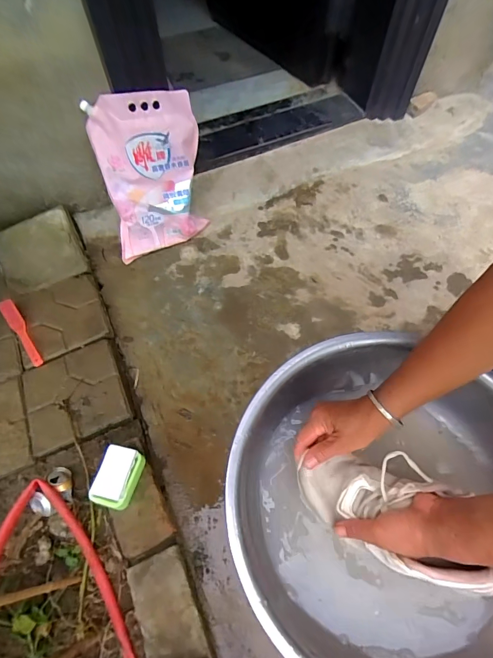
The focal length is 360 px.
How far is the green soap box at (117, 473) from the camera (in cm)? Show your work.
Endpoints: (130, 448), (105, 507)
Physical span ≈ 14.0 cm
Span in the image = sqrt((130 - 105)^2 + (507 - 448)^2) = 64 px
Depth = focal length * physical span / span in the image = 360 * 14.0 / 64 = 78.8 cm
